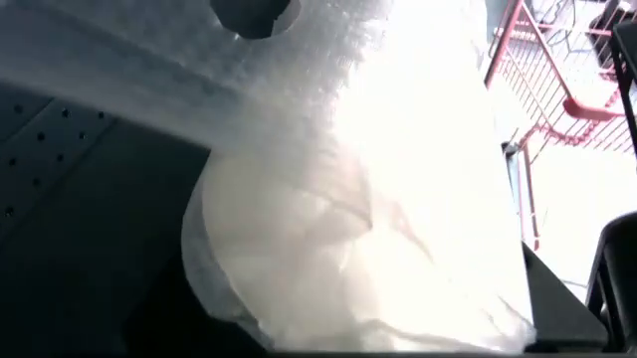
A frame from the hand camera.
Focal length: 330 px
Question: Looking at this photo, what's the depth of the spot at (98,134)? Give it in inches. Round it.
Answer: about 11 in

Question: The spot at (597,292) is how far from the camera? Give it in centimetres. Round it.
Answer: about 52 cm

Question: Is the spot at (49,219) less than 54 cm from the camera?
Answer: yep

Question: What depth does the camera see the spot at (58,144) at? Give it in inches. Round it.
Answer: about 10 in

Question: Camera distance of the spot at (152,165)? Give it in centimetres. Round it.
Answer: about 27 cm

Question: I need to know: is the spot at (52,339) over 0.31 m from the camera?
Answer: nope

